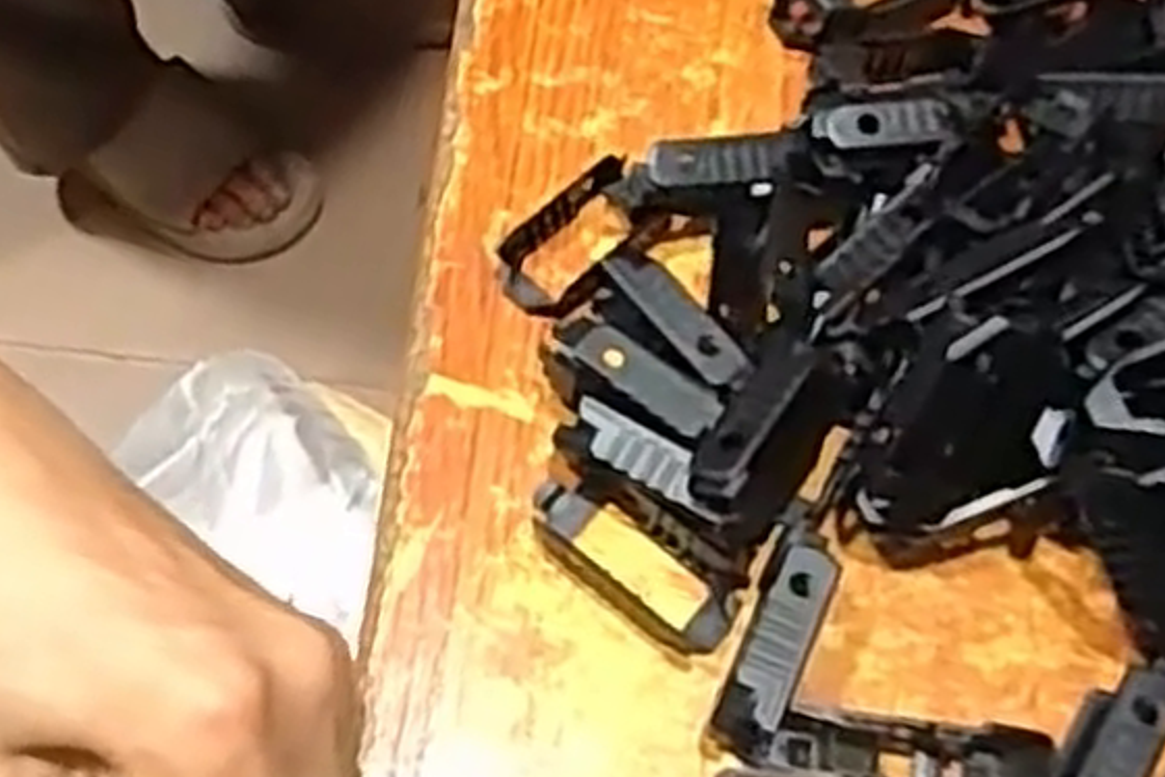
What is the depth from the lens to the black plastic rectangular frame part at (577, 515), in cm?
34.0
